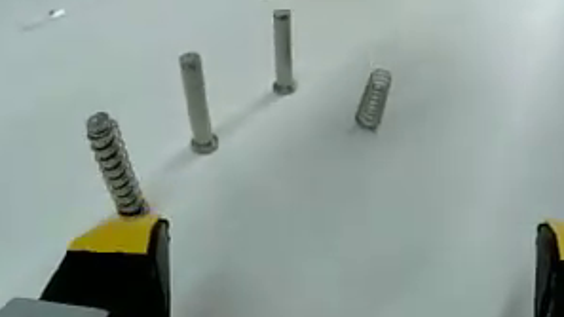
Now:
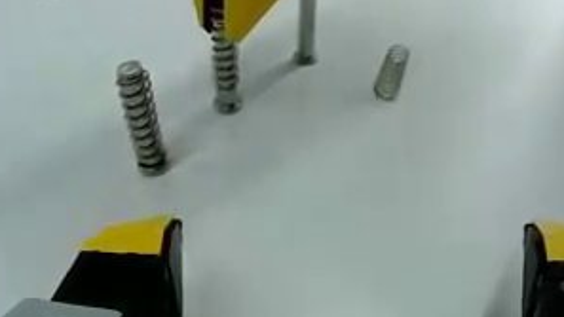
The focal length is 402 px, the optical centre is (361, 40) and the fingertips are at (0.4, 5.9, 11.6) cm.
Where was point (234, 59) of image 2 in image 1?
[205, 101]
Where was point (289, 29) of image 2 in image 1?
[266, 60]
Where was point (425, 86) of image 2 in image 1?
[410, 109]
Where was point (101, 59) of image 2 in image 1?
[83, 98]
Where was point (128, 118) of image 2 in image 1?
[102, 169]
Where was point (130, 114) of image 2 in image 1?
[103, 166]
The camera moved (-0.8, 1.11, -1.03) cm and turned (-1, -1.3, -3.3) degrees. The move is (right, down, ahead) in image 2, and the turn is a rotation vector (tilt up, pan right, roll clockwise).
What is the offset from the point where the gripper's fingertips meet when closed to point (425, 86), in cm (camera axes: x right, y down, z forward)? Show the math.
Same point in image 1: (410, 109)
Lens distortion: small
Corrected for the turn = (410, 109) rotated by (1, 1.3, 3.3) degrees = (415, 105)
Parallax in y = 105 − 86 = 19 px
Pixels from centre = 105 − 40 = 65 px
Depth = (focal length × move down − pixels from centre × move ahead) ÷ parallax = (402 × 1.11 − 65 × (-1.03)) ÷ 19 = (446.22 − (-66.95)) ÷ 19 = 513.17 ÷ 19 = 27.0 cm
Right of the camera = (x − centre x) × depth ÷ focal length = (425 − 361) × 27.0 ÷ 402 = 4.3 cm
Down from the camera = (y − centre y) × depth ÷ focal length = (86 − 40) × 27.0 ÷ 402 = 3.1 cm
Offset = (right, down, depth) − fingertips = (4.3, 3.1, 27.0) − (0.4, 5.9, 11.6) = (3.9, -2.8, 15.4) cm
Would closing now pinch that exact spot? no
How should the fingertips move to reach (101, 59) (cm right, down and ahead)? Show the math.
Same point in image 1: (83, 98)
Lens distortion: too large to triangulate
Depth ≈ 25.6 cm
Right of the camera ≈ -19.5 cm
Down from the camera ≈ 1.5 cm
Offset = (right, down, depth) − fingertips = (-19.5, 1.5, 25.6) − (0.4, 5.9, 11.6) = (-19.9, -4.4, 14.0) cm
Would closing now pinch that exact spot? no
